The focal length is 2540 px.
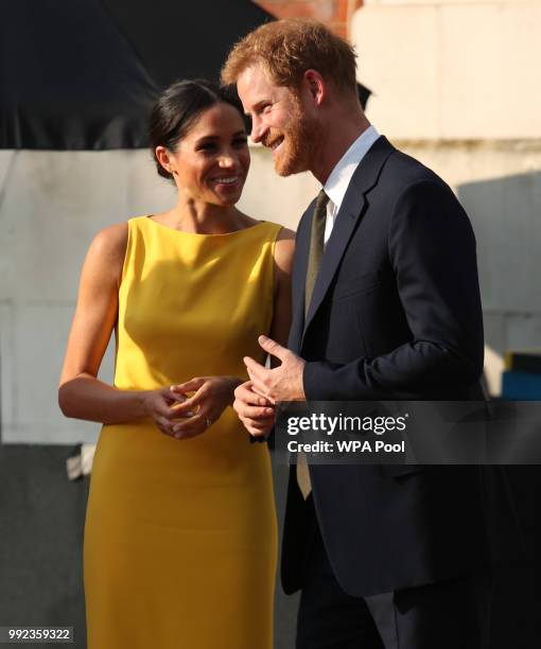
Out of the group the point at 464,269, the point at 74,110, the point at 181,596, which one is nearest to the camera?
the point at 464,269

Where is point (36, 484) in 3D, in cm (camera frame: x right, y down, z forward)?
(-100, 68, 1089)

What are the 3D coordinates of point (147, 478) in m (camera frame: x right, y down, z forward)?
(-0.34, 0.43, 7.02)

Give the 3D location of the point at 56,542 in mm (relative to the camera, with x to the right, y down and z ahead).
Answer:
(-921, 939, 10945)

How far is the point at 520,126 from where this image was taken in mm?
10727

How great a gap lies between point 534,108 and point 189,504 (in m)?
4.16

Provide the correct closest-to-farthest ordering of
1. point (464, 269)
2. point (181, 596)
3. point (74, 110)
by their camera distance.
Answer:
point (464, 269) → point (181, 596) → point (74, 110)

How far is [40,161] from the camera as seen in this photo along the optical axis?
1121 centimetres

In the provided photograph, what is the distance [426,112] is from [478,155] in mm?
290

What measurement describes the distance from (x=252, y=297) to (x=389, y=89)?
3.79m

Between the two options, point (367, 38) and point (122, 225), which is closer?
point (122, 225)

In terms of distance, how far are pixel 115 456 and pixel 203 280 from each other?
0.57 m

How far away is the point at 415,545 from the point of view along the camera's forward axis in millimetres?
5305

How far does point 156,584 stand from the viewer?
7.06 metres

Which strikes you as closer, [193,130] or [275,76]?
[275,76]

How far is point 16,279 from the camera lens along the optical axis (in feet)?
36.9

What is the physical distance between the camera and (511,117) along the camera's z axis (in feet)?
35.2

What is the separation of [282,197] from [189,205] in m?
3.53

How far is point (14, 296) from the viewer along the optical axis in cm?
1126

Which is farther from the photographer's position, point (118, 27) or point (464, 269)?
point (118, 27)

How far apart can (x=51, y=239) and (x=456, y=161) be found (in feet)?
6.05

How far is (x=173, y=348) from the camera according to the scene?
704 centimetres

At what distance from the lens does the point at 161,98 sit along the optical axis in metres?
7.32
